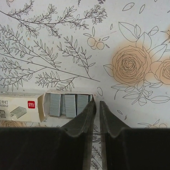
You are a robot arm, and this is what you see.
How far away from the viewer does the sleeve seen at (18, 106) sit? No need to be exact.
155 mm
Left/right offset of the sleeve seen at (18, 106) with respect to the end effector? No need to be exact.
Left by 88 mm
